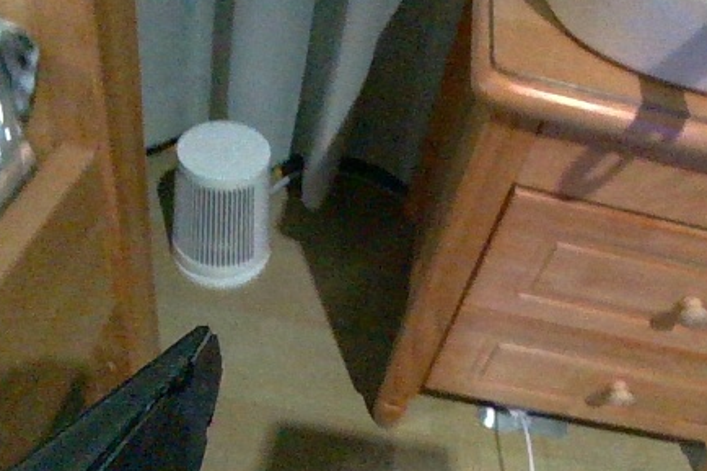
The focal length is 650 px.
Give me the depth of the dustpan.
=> 16.3 inches.
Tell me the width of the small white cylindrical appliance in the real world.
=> 4.5 inches.
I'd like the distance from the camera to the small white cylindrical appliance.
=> 30.1 inches.
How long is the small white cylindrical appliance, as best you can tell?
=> 8.5 inches.
